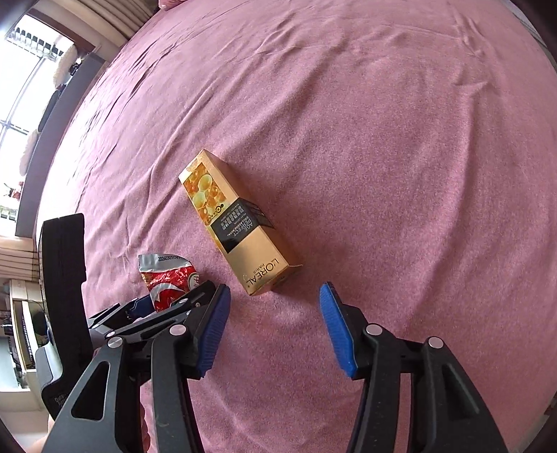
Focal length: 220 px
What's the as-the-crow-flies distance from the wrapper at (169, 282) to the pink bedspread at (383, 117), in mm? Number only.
242
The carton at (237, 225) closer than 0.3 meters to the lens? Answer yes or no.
Yes.
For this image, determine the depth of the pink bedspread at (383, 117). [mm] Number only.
161
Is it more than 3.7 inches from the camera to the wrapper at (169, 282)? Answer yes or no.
Yes.
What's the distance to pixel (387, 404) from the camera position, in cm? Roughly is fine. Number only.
4
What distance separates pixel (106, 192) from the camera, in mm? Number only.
302
